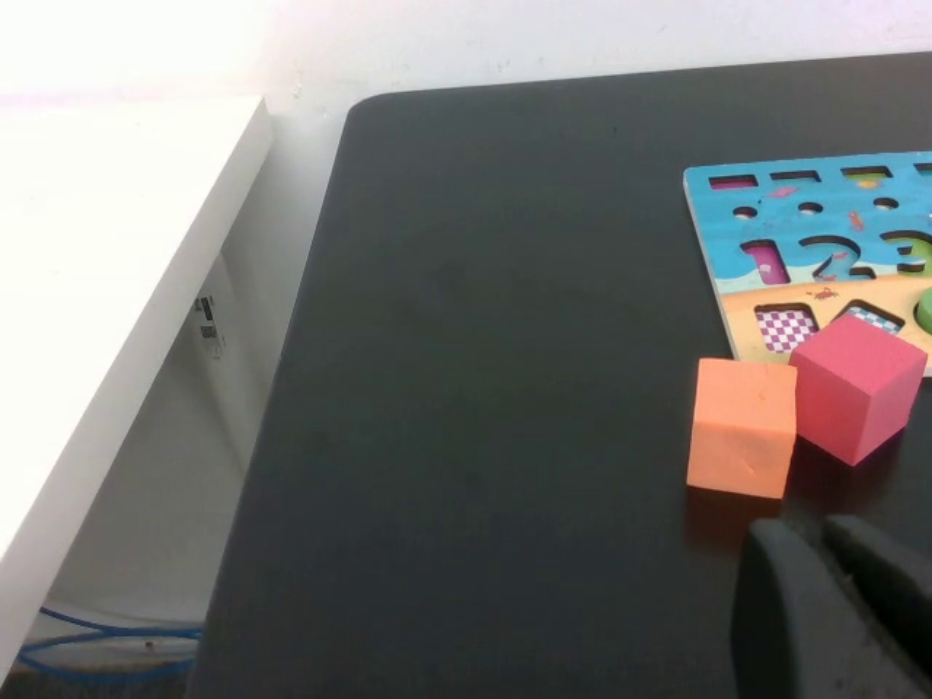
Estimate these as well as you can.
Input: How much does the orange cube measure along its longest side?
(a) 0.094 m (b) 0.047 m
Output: b
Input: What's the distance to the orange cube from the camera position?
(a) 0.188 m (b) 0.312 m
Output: b
